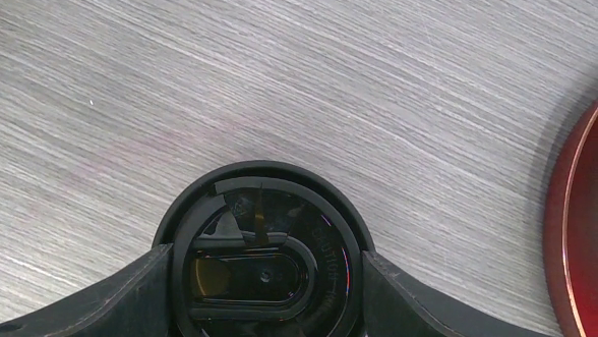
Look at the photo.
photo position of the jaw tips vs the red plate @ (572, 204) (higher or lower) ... lower
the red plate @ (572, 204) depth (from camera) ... 25.1 cm
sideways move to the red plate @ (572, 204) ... 19.3 cm to the right
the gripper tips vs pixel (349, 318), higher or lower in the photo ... higher
